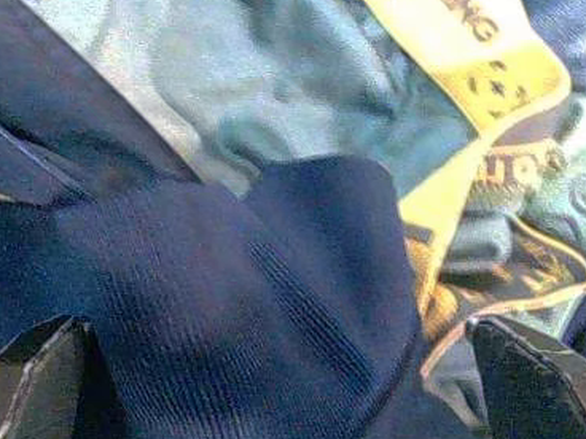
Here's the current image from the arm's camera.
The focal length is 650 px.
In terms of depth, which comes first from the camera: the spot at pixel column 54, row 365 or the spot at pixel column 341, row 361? The spot at pixel column 54, row 365 is closer to the camera.
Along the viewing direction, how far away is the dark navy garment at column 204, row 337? It's about 0.105 m away.
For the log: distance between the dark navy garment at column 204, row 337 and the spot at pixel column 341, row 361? About 0.027 m, straight-line.
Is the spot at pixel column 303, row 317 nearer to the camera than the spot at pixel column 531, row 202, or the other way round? Pretty sure it's the spot at pixel column 303, row 317.
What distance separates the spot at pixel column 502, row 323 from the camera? Looks like 0.103 m.
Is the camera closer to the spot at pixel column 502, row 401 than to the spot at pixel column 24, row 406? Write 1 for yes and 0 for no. 0
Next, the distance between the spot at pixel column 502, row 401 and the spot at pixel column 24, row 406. roughly 0.071 m
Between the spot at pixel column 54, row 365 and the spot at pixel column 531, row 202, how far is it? It's about 0.175 m.
